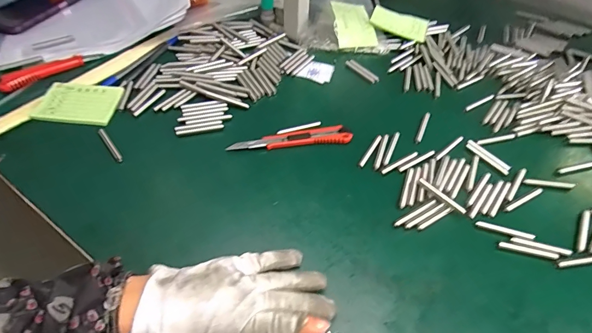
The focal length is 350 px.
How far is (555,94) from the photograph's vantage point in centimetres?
50.9

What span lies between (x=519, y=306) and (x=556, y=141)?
264mm

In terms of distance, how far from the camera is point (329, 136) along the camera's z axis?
45.2 centimetres

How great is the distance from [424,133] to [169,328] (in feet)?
1.213

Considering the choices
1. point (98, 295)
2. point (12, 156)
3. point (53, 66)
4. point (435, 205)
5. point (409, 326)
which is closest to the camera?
point (98, 295)

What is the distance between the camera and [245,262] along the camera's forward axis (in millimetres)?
324

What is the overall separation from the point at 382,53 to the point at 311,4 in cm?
14.9

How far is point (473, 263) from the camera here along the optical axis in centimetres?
35.5

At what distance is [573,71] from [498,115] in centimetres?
18.8

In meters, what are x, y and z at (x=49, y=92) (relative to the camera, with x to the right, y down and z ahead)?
(-0.338, -0.101, 0.493)

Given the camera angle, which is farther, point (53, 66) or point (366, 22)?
point (366, 22)

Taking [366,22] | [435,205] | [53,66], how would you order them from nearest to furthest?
[435,205], [53,66], [366,22]

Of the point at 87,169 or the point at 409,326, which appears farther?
the point at 87,169

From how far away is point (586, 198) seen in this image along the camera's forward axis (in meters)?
0.416

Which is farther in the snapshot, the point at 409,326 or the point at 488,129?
the point at 488,129

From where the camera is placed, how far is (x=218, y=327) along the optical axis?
268 millimetres

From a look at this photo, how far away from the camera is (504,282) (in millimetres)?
342

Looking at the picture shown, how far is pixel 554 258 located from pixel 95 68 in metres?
0.642

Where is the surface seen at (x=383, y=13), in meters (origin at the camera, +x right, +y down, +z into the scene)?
(0.159, -0.275, 0.639)

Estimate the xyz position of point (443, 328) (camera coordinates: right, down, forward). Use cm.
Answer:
(13.1, 14.3, 31.1)

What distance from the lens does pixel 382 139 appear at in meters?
0.453

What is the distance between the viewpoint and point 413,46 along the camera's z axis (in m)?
0.593

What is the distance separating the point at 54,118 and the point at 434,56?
1.866 ft
